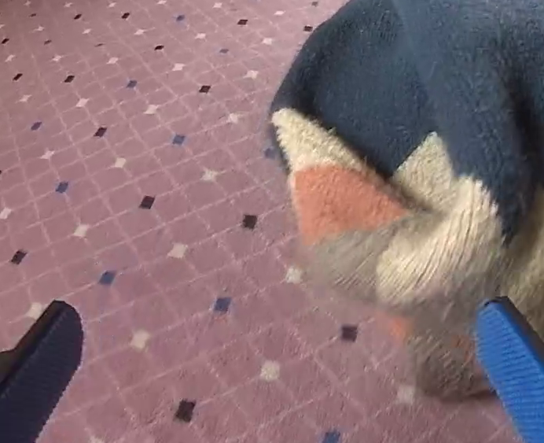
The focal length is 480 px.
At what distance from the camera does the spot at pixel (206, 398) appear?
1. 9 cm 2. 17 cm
2. 17 cm
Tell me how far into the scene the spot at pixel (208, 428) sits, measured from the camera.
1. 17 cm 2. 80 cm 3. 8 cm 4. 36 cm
1. 17 cm
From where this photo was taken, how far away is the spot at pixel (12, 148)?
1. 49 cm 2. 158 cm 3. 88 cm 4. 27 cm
4. 27 cm
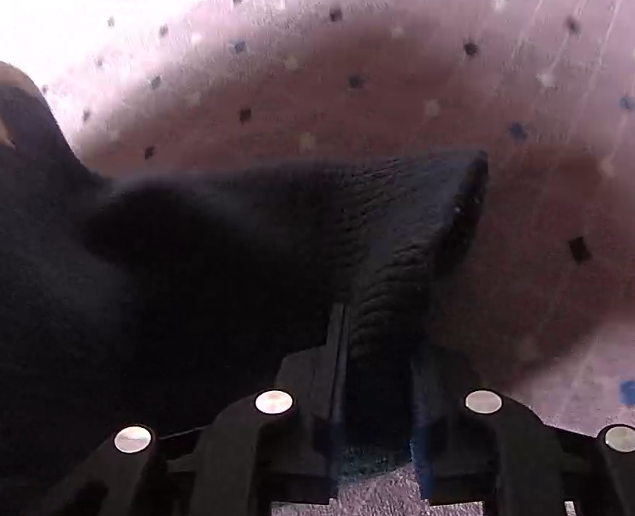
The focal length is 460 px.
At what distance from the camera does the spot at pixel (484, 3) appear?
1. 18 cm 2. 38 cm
1. 18 cm
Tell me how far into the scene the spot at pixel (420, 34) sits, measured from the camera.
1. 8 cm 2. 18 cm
2. 18 cm
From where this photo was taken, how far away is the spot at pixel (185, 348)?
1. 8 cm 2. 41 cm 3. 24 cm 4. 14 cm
4. 14 cm
